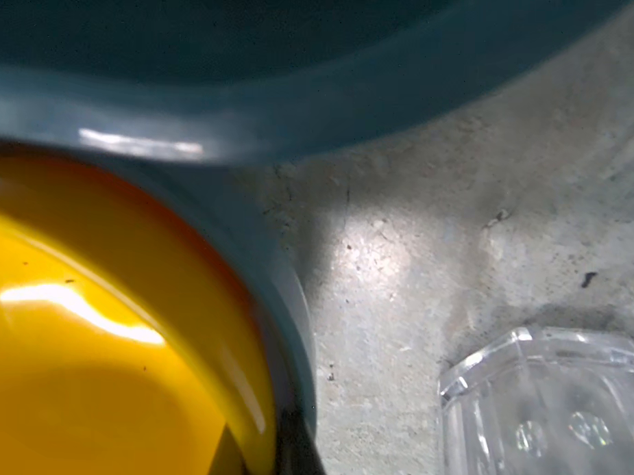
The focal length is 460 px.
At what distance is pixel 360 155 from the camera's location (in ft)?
0.389

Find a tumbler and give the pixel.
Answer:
(548, 430)

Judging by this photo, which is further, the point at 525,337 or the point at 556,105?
the point at 525,337

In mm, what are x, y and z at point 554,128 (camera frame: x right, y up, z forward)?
(54, 24, 111)

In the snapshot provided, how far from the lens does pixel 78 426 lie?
5.17 inches

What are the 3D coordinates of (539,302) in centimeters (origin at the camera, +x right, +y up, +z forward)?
(5.7, -1.5, 13.3)

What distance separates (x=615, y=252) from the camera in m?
0.124

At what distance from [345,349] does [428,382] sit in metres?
0.026

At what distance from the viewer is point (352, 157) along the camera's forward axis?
0.119 meters

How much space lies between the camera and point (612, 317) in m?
0.132

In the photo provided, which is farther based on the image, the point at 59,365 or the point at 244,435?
the point at 59,365

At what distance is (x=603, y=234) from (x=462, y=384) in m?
0.055

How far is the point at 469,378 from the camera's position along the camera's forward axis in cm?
14.5

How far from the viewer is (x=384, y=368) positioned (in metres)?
0.150

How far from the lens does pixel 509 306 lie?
0.134 metres

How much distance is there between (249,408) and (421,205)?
0.068 meters

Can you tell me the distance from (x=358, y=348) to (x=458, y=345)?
0.028 metres
